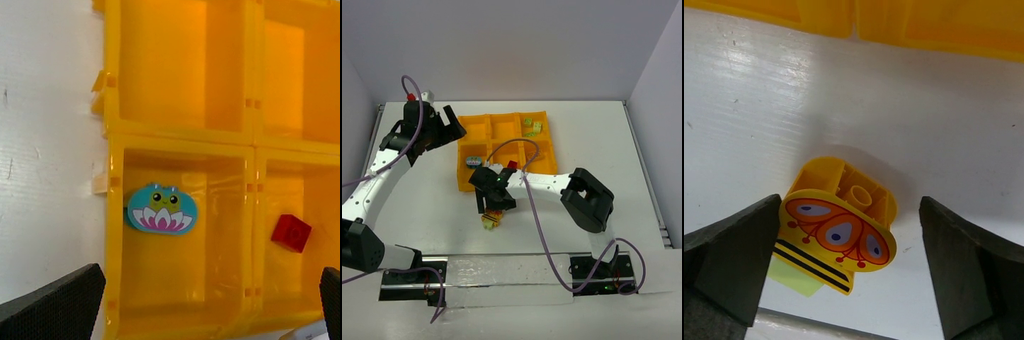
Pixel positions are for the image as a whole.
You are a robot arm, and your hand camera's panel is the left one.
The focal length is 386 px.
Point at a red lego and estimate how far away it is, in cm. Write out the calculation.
Position in the image: (291, 233)
Opposite edges: (275, 225), (307, 240)
Apparent size = √((307 - 275)² + (240 - 225)²) = 35 px
Actual size ≈ 3.8 cm
Depth = focal length × actual size / apparent size = 386 × 3.8 / 35 = 41.9 cm
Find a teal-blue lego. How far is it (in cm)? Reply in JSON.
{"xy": [161, 208], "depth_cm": 33.1}
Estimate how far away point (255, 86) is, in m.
0.318
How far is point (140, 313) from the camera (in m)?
0.355
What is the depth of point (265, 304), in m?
0.406
